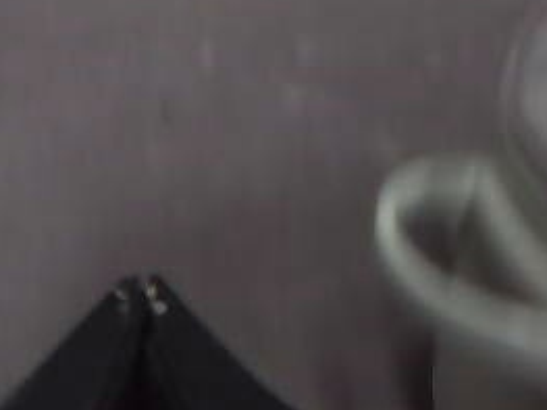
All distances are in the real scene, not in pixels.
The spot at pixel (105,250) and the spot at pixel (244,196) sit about 82 mm from each other.
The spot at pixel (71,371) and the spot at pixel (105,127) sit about 439 mm from each other.
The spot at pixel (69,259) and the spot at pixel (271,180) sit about 119 mm from each other.
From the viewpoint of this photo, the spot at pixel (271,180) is 491 mm away.
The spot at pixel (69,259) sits 423 mm from the camera.
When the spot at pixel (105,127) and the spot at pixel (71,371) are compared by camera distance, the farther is the spot at pixel (105,127).
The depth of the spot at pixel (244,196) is 476 mm.
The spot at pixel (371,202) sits 476 mm from the camera.
